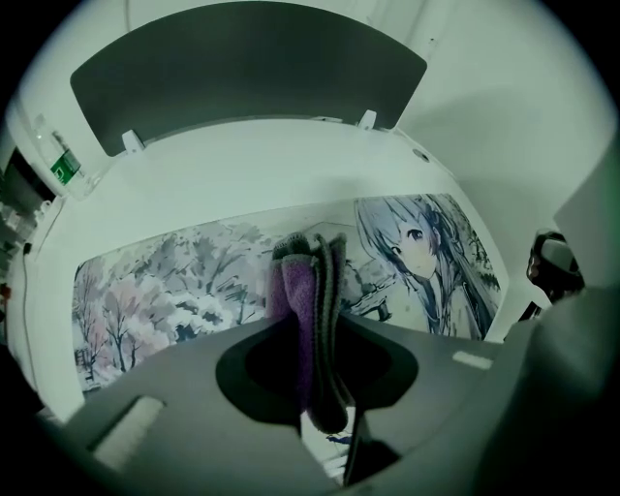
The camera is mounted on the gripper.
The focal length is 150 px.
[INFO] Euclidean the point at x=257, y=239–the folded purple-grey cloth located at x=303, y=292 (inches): 3.2
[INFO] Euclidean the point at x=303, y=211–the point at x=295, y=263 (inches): 3.5
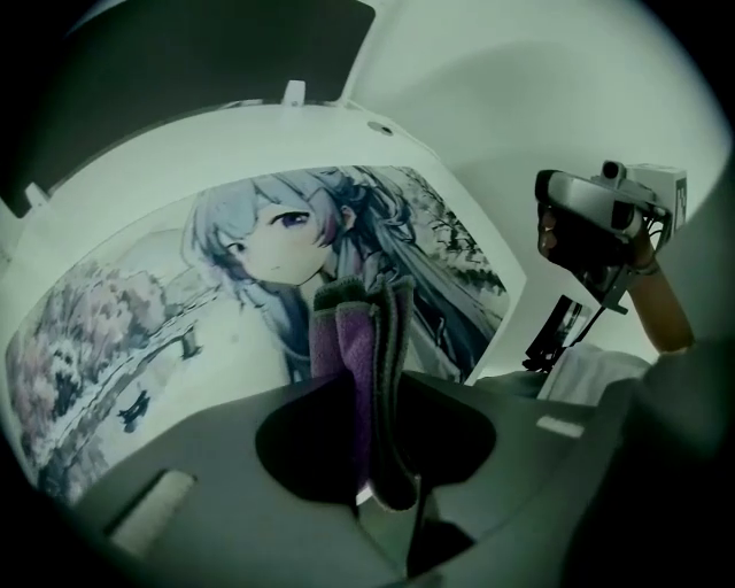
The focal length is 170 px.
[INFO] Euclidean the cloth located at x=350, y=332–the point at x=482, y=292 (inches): 8.2
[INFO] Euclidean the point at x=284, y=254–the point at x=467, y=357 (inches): 8.2
